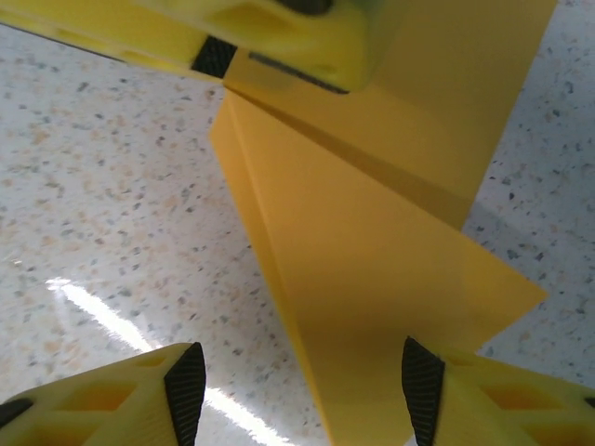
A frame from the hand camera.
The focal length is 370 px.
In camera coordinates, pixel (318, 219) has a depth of 0.13 m.
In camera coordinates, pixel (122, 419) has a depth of 0.06 m.
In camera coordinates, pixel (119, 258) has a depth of 0.13 m.
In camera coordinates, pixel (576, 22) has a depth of 0.13 m.
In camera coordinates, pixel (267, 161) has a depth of 0.12 m.
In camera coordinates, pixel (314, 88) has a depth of 0.13 m.
